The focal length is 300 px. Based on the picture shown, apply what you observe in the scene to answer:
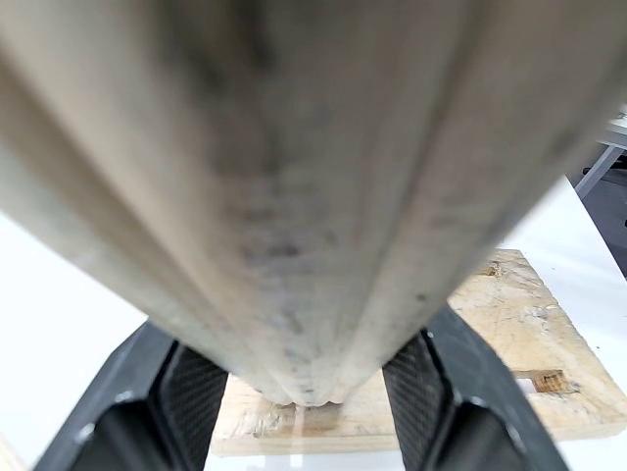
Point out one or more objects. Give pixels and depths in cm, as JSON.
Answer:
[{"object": "leaning leg", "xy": [293, 197], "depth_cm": 3.3}]

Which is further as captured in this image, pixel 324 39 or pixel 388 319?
pixel 388 319

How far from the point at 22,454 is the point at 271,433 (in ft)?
0.405

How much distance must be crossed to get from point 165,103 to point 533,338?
0.598ft

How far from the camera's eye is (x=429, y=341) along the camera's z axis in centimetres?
6.1

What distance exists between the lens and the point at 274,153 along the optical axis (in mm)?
30

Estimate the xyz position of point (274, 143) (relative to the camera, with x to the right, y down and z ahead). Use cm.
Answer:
(-0.4, -1.1, 2.9)

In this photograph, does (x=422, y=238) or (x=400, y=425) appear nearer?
(x=422, y=238)

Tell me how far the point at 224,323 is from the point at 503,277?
0.180 m

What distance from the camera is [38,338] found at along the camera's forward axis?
0.547 feet

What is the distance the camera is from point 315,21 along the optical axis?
0.94 inches

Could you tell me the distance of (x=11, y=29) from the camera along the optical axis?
0.082 ft

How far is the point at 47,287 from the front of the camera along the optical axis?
18.9 centimetres

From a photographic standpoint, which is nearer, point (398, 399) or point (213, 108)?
point (213, 108)

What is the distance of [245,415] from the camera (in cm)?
10.6

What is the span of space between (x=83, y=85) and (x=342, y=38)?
0.95 inches

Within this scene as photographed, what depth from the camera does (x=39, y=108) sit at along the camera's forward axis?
0.094ft

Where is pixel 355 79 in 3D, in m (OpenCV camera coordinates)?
(0.004, -0.015, 0.026)
